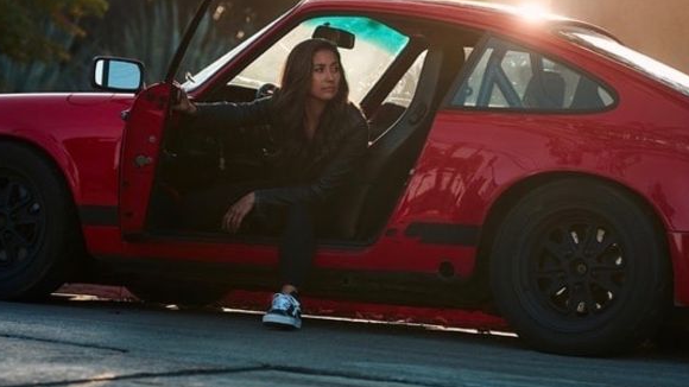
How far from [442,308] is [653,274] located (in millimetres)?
1131

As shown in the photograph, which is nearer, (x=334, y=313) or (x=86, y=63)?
(x=334, y=313)

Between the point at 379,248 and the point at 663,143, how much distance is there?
1.30m

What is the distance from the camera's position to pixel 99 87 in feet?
26.9

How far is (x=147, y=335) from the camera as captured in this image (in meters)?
6.88

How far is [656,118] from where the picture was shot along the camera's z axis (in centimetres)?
716

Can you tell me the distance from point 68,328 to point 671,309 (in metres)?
2.34

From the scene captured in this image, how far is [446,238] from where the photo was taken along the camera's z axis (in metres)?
7.47

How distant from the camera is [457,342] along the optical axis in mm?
7791

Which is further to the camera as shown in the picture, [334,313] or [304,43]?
[334,313]

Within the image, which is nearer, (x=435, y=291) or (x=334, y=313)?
(x=435, y=291)

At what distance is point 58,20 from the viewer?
23.6 metres

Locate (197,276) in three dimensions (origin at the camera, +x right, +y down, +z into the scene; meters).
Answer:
(-0.66, 0.37, 8.15)

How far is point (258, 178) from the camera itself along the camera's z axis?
835 centimetres

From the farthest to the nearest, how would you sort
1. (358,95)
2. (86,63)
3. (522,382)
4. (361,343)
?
1. (86,63)
2. (358,95)
3. (361,343)
4. (522,382)

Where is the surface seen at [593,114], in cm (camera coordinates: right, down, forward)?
(100, -32, 728)

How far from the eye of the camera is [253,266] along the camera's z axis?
7.97 metres

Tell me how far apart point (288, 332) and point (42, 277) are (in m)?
1.41

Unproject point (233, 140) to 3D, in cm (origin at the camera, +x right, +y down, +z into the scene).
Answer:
(-51, -24, 837)

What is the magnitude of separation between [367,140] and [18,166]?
5.48ft

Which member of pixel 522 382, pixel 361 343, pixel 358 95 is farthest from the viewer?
pixel 358 95

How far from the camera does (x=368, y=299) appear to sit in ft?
25.8

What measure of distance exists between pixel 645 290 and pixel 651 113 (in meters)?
0.72
